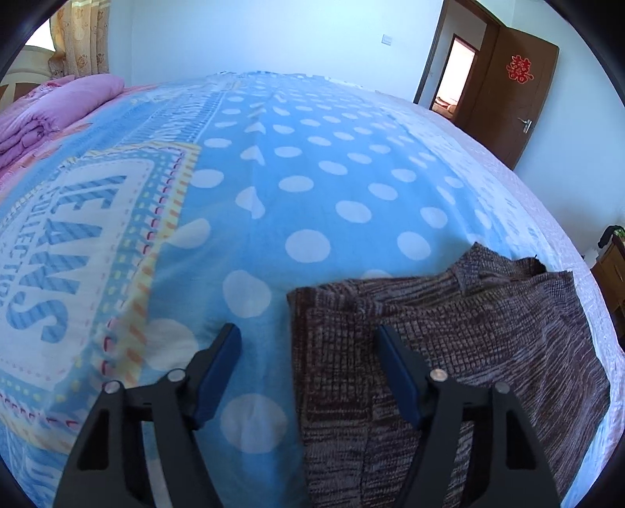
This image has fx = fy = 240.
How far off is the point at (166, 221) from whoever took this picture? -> 14.5 cm.
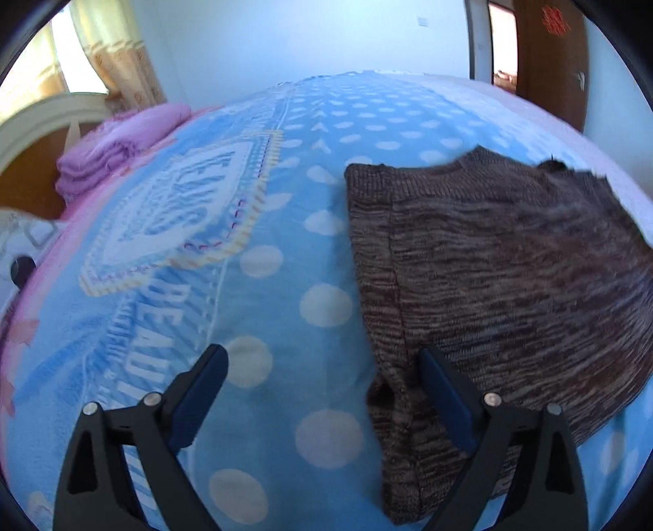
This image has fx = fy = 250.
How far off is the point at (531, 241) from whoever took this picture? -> 12.8 cm.
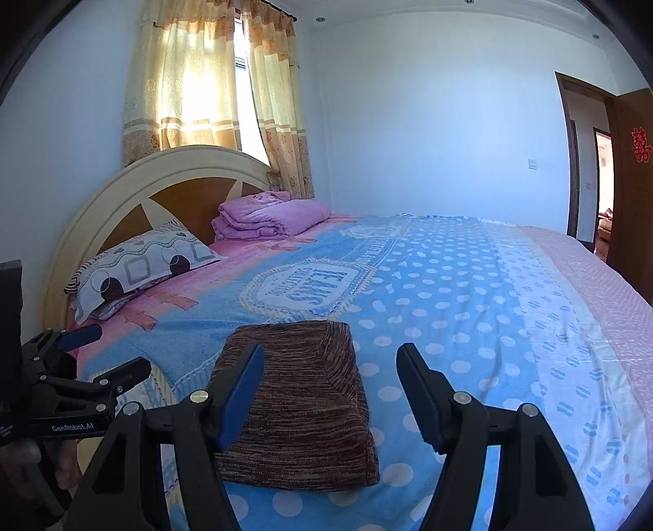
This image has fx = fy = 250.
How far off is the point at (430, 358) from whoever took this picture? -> 34.1 cm.
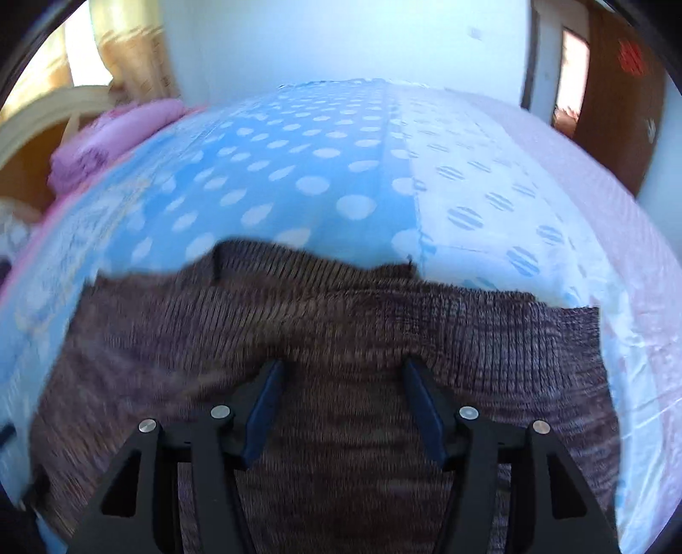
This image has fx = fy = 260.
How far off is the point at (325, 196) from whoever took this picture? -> 21.0 cm.
